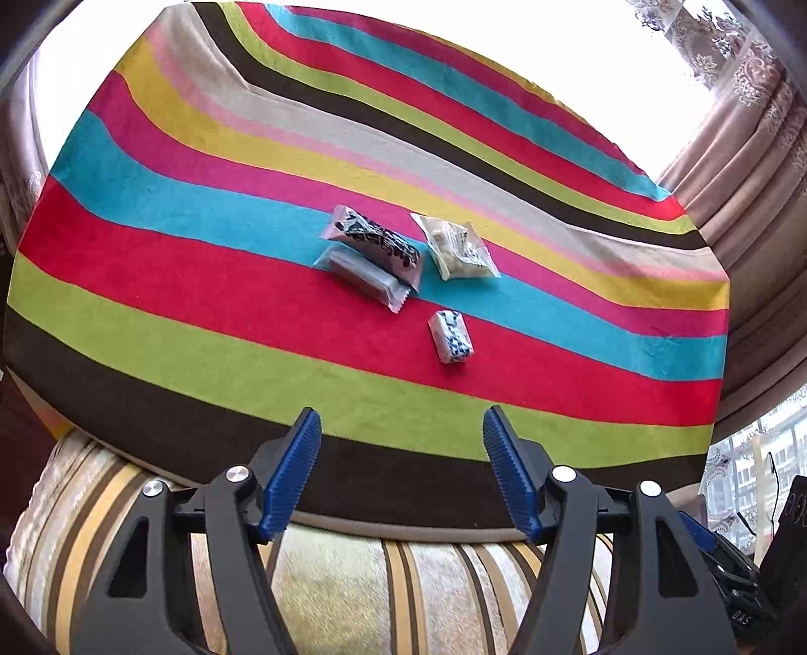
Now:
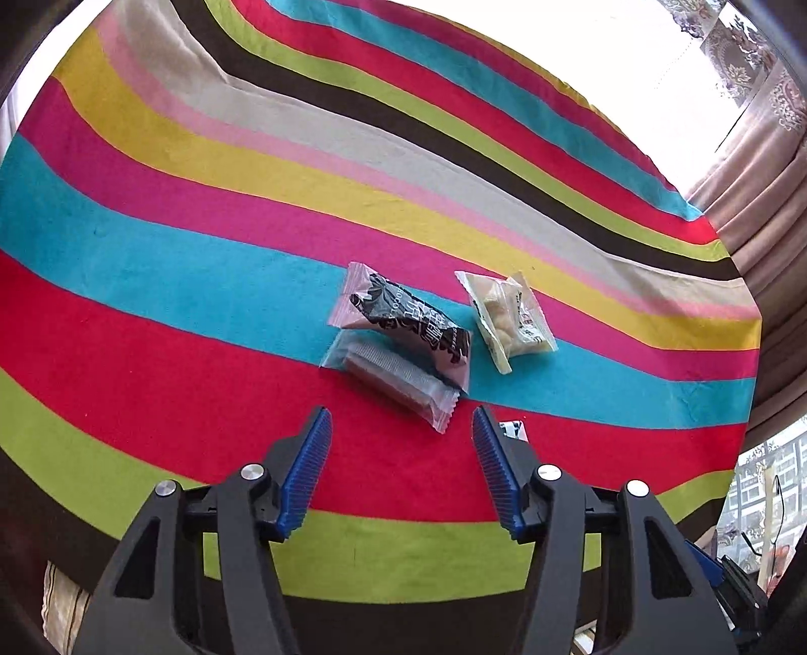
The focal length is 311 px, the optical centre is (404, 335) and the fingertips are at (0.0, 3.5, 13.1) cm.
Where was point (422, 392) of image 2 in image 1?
[380, 281]
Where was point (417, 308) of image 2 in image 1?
[379, 229]
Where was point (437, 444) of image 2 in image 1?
[392, 321]
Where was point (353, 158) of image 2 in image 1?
[345, 147]
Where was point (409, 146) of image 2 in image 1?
[390, 138]
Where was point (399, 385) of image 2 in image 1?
[364, 276]
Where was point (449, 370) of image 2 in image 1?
[401, 272]
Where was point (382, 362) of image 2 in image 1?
[354, 262]
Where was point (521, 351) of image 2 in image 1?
[465, 273]
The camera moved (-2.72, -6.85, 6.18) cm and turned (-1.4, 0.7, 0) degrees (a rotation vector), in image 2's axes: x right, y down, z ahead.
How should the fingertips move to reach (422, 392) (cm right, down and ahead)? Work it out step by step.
In image 1: (380, 281)
Lens distortion: small
Corrected for the turn = (380, 281) rotated by (1.4, -0.7, 0) degrees = (376, 273)
Shift in y = 273 - 392 = -119 px
Pixels from centre = 273 - 335 = -62 px
Depth = (focal length × move down - pixels from centre × move ahead) / shift = (311 × (-6.85) - (-62) × 6.18) / (-119) = (-2130.35 - (-383.16)) / (-119) = -1747.19 / (-119) = 14.7 cm
Right of the camera = (x - centre x) × depth / focal length = (422 - 404) × 14.7 / 311 = 0.9 cm
Down from the camera = (y - centre y) × depth / focal length = (392 - 335) × 14.7 / 311 = 2.7 cm
Offset = (right, down, depth) - fingertips = (0.9, 2.7, 14.7) - (0.0, 3.5, 13.1) = (0.9, -0.8, 1.6) cm
Would the fingertips close on that exact spot? no
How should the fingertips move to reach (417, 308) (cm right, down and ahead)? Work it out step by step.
In image 1: (379, 229)
Lens distortion: small
Corrected for the turn = (379, 229) rotated by (1.4, -0.7, 0) degrees = (375, 220)
Shift in y = 220 - 308 = -88 px
Pixels from centre = 220 - 335 = -115 px
Depth = (focal length × move down - pixels from centre × move ahead) / shift = (311 × (-6.85) - (-115) × 6.18) / (-88) = (-2130.35 - (-710.7)) / (-88) = -1419.65 / (-88) = 16.1 cm
Right of the camera = (x - centre x) × depth / focal length = (417 - 404) × 16.1 / 311 = 0.7 cm
Down from the camera = (y - centre y) × depth / focal length = (308 - 335) × 16.1 / 311 = -1.4 cm
Offset = (right, down, depth) - fingertips = (0.7, -1.4, 16.1) - (0.0, 3.5, 13.1) = (0.7, -4.9, 3.0) cm
Would the fingertips close on that exact spot? no
